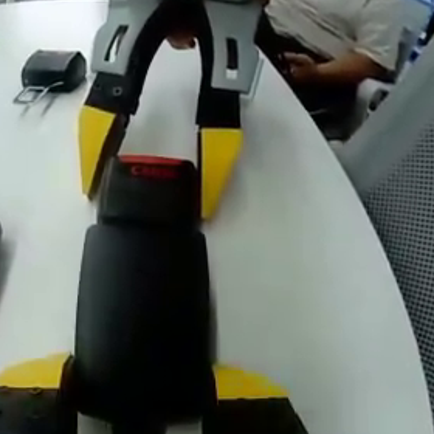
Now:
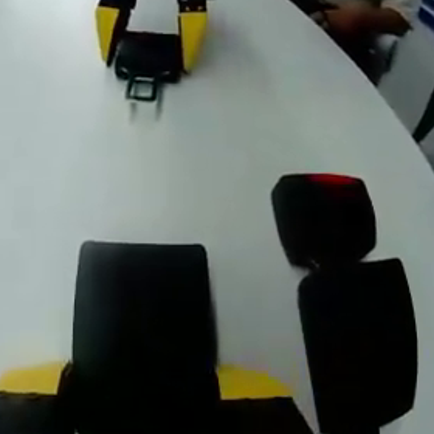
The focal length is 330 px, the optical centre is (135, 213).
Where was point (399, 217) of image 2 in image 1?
[274, 209]
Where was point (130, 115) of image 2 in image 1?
[22, 114]
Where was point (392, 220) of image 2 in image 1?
[263, 211]
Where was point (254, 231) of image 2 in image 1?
[82, 203]
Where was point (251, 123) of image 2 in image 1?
hidden
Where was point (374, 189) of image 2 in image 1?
[247, 181]
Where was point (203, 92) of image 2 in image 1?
hidden
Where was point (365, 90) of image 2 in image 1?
[283, 101]
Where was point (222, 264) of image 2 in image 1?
[39, 225]
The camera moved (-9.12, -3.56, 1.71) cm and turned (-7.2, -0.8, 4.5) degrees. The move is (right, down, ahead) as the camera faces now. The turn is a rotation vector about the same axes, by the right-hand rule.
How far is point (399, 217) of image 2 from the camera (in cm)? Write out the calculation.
Match in image 1: (274, 209)
Lens distortion: too large to triangulate
Depth by eye ≈ 17.1 cm
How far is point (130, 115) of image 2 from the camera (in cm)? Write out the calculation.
Match in image 1: (22, 114)
Lens distortion: too large to triangulate
Depth by eye ≈ 21.7 cm
